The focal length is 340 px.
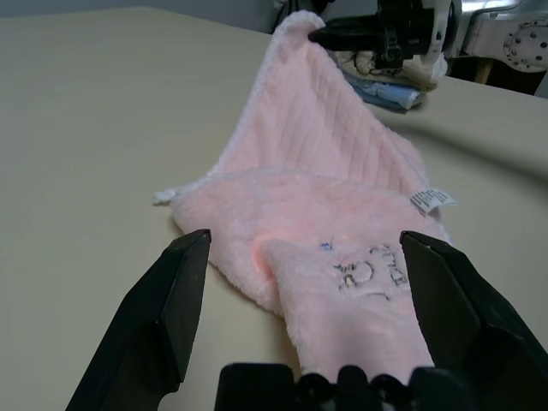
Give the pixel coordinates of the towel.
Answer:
(342, 215)

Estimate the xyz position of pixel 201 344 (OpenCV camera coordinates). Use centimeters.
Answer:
(-3.9, 7.4, 18.9)

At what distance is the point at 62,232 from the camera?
25.8 centimetres

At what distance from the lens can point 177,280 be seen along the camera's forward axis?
0.282 ft

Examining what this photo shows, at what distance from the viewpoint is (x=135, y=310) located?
0.076 meters

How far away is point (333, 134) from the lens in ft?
1.038

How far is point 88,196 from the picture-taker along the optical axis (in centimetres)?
29.4

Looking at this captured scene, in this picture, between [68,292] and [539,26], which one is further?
[539,26]

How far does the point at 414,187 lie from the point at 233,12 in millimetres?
2156

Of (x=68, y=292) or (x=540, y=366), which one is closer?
(x=540, y=366)

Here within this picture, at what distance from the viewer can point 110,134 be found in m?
0.383

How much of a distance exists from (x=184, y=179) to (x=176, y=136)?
0.092 m

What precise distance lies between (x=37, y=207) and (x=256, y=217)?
0.616ft

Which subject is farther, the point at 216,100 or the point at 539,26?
the point at 216,100

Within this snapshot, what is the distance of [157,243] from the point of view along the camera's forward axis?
25.5 cm

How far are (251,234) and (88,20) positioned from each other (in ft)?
3.030

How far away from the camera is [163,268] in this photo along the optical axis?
89 millimetres

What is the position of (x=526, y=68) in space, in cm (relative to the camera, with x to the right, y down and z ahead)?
(24.2, -13.8, 31.6)
